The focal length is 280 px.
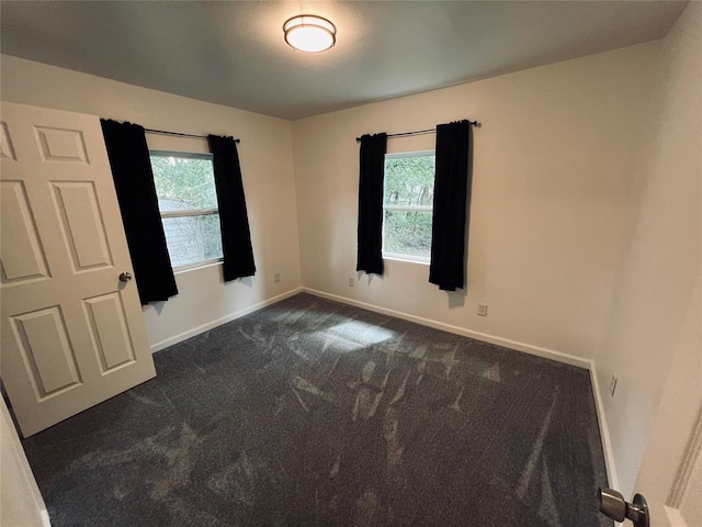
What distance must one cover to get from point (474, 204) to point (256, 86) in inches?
86.6

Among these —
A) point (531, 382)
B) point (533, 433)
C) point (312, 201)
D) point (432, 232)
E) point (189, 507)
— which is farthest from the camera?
point (312, 201)

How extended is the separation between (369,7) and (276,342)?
2655 millimetres

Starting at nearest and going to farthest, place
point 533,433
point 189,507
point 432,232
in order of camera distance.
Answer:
point 189,507 < point 533,433 < point 432,232

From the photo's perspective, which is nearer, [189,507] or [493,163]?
[189,507]

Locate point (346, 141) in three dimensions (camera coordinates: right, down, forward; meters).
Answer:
(-0.06, -1.41, 3.27)

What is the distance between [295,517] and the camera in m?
1.31

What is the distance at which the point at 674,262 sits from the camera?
1.16 meters

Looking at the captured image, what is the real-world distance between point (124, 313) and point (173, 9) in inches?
78.1

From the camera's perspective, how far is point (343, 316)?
3404 millimetres

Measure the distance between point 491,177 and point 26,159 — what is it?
3228 millimetres

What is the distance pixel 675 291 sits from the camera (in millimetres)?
1111

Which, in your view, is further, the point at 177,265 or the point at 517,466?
the point at 177,265

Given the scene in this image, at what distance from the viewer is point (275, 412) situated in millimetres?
1941

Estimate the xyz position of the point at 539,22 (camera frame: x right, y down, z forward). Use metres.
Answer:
(1.04, -1.33, 1.56)

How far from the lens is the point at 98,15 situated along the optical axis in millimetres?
1460

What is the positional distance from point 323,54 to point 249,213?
1.95m

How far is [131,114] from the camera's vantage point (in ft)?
7.74

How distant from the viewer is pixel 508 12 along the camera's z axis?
1478mm

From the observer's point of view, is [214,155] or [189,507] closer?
[189,507]

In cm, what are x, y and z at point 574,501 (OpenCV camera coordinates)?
(107, 114, 135)

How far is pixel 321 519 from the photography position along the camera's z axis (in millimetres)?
1302

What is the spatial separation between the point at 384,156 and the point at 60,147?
2.51 meters
